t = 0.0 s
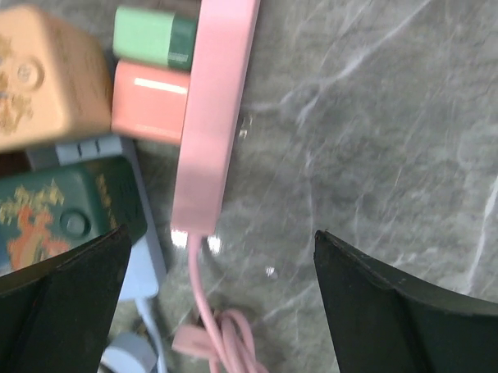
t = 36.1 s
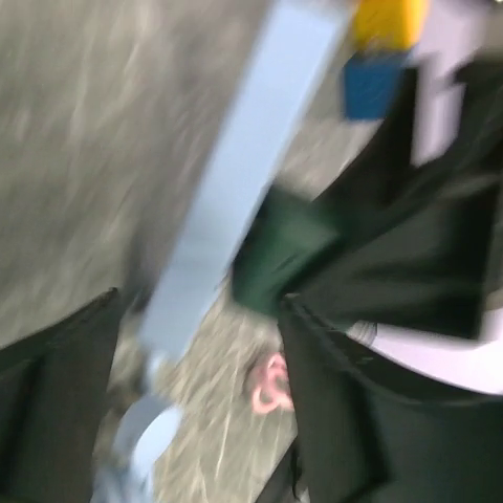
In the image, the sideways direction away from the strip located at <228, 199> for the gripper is left.
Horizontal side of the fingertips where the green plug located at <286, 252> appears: right
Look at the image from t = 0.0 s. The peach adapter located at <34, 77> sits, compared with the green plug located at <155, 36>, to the left in the photo.
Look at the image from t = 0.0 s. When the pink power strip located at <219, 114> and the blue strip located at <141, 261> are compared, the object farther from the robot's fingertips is the blue strip.
